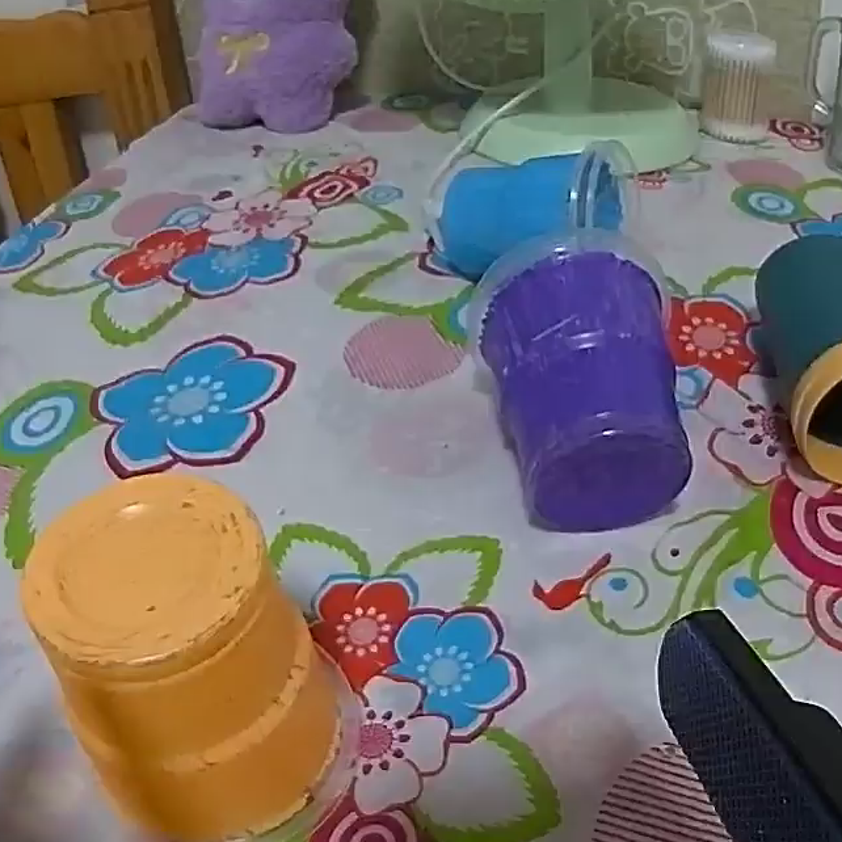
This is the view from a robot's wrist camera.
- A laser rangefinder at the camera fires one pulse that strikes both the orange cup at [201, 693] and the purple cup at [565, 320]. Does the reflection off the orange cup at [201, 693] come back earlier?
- Yes
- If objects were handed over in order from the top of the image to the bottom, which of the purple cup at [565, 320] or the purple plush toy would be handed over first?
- The purple plush toy
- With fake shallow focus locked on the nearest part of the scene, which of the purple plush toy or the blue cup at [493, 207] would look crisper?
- The blue cup
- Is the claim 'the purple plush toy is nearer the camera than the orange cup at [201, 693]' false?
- Yes
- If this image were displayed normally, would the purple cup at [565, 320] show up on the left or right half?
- Right
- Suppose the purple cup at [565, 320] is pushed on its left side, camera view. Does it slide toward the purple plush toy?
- No
